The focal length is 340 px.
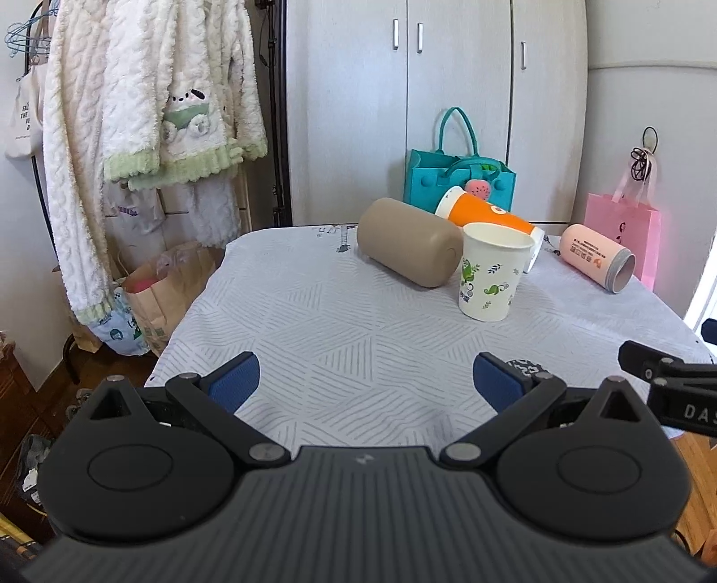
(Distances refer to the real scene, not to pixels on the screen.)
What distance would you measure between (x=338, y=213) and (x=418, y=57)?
0.548 m

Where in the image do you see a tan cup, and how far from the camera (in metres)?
(408, 241), 0.338 metres

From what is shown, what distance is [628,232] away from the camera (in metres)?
0.752

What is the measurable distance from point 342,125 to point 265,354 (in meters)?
0.817

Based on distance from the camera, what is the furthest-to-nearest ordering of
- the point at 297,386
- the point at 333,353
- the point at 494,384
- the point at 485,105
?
the point at 485,105
the point at 333,353
the point at 297,386
the point at 494,384

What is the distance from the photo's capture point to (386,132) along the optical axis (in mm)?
928

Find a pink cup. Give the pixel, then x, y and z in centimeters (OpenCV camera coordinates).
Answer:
(598, 256), at (30.7, -2.5, 35.6)

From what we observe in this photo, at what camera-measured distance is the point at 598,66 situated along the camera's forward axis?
813mm

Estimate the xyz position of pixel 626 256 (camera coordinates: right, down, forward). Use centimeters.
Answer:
(33.4, -2.5, 32.5)

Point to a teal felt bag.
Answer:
[457,180]

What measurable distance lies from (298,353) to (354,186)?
2.642 ft

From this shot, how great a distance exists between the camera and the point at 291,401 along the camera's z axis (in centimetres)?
21.9

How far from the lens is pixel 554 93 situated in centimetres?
89.4

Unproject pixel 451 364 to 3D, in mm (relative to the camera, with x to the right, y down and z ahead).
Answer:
(72, 71, 256)

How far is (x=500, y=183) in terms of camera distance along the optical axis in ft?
2.679

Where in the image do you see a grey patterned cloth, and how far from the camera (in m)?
(314, 323), 0.301 m

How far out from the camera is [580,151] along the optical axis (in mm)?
1008

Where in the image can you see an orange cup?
(485, 217)

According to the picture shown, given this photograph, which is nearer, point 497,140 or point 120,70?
point 120,70

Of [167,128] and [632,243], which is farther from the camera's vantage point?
[632,243]

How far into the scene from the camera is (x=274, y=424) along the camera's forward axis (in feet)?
0.654

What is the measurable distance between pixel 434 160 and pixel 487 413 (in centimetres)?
83.7
